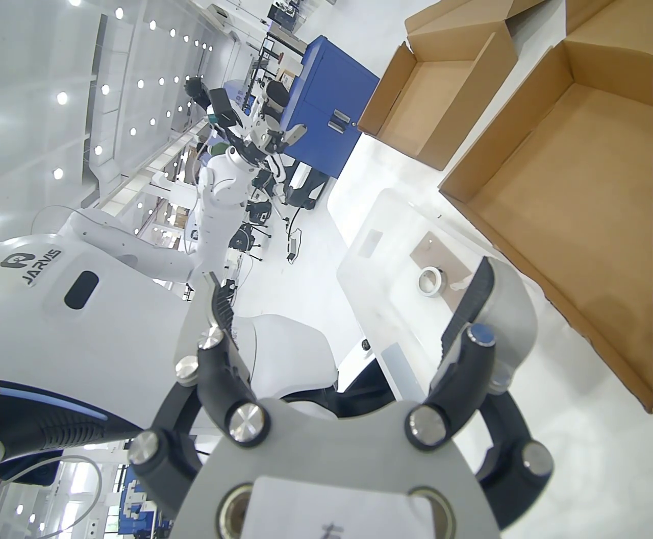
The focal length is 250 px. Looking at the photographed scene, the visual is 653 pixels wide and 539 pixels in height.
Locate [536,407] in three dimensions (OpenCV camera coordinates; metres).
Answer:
(0.213, 0.160, 0.250)

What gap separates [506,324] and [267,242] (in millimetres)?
4301

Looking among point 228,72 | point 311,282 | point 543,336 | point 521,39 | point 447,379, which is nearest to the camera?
point 447,379

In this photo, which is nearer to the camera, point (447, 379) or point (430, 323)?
point (447, 379)

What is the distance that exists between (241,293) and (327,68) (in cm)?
384.5

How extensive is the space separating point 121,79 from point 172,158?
173.4cm

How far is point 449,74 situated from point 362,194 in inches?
12.19

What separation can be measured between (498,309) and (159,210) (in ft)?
21.599

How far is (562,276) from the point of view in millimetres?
260

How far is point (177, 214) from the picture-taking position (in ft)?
17.305

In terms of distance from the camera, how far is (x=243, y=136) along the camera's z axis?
478 millimetres

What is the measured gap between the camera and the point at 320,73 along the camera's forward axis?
133.2 cm

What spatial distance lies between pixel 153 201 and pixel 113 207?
2.809ft

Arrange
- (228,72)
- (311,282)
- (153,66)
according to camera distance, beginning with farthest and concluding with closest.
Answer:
(228,72), (153,66), (311,282)

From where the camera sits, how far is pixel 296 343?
0.500 metres

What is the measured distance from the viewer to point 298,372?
1.530 feet

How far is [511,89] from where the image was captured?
368mm

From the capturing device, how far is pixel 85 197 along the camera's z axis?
4134 mm

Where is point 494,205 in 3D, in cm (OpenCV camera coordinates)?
(22.2, -7.4, 34.1)

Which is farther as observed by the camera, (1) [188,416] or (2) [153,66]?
(2) [153,66]

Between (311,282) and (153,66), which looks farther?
(153,66)

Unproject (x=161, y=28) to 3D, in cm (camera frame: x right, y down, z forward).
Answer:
(-337.1, -440.3, 419.1)

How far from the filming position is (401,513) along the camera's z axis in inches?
1.69
